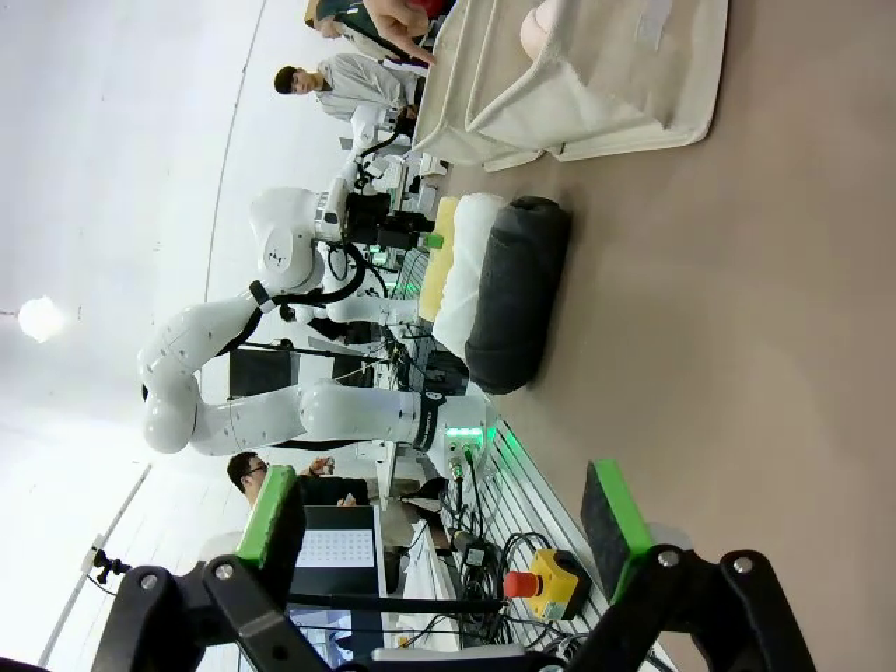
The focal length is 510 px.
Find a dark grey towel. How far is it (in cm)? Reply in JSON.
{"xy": [529, 234], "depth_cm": 48.6}
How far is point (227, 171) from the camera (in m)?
3.83
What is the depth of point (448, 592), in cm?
105.9
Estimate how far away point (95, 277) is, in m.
3.68
